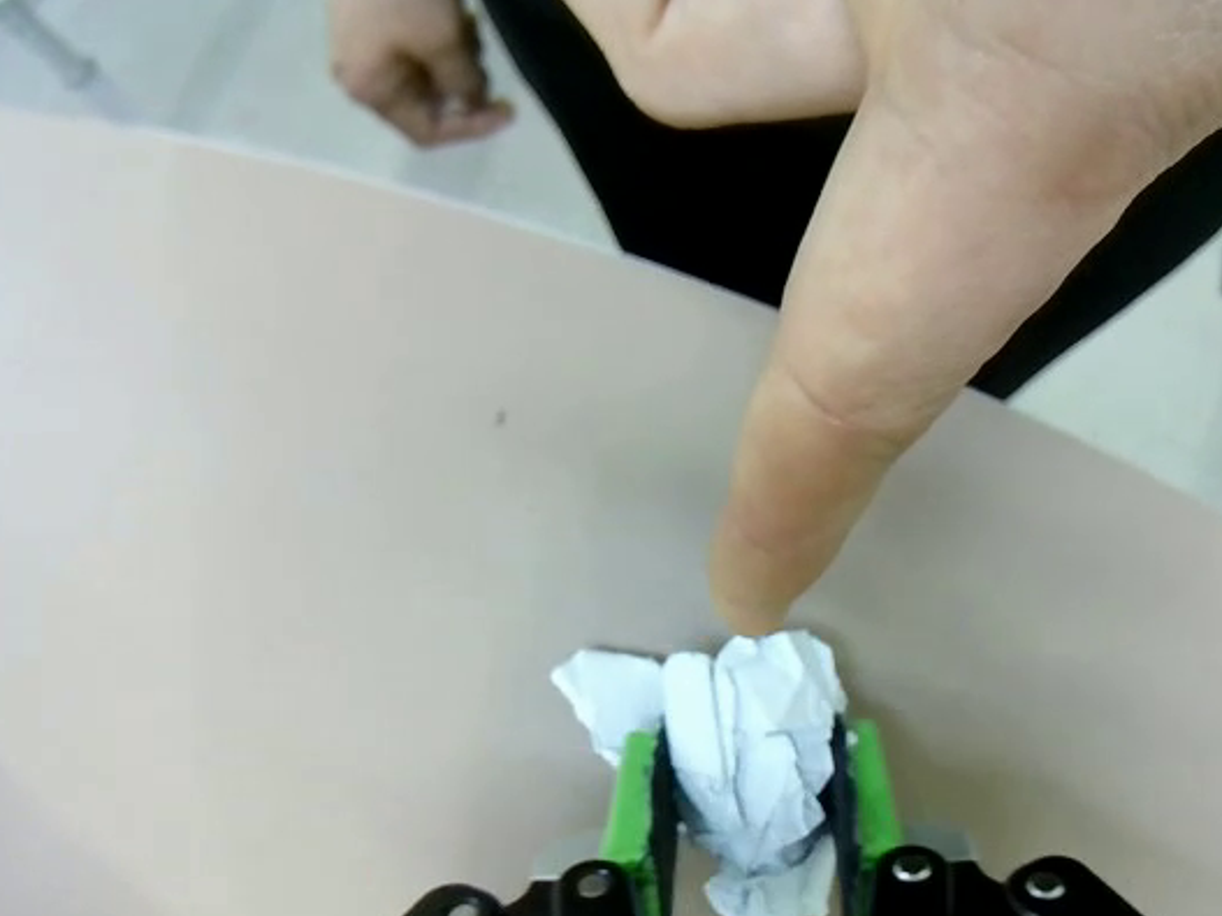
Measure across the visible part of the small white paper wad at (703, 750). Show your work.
Real size: about 5.1 cm
Edge pixels: (694, 653), (719, 914)
Apparent size = sqrt((719 - 694)^2 + (914 - 653)^2) = 262 px
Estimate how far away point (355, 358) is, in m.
0.193
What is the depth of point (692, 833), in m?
0.151
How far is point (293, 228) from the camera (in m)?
0.200
